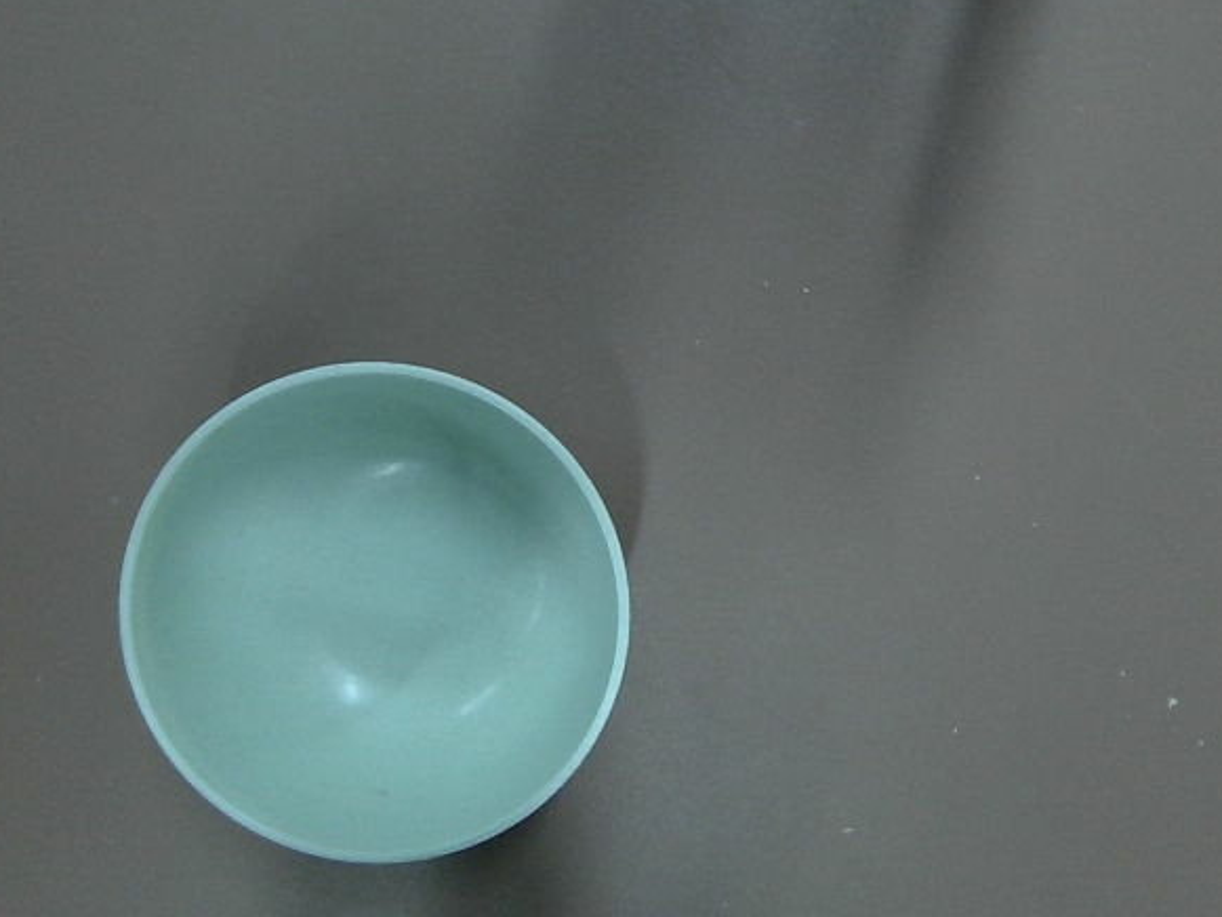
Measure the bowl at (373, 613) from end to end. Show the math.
Actual size ≈ 13.4 cm
Endpoints: (120, 613), (627, 613)
Apparent size = 627 - 120 = 507 px
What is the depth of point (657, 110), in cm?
30.5
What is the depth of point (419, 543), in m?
0.306
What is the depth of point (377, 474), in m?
0.301
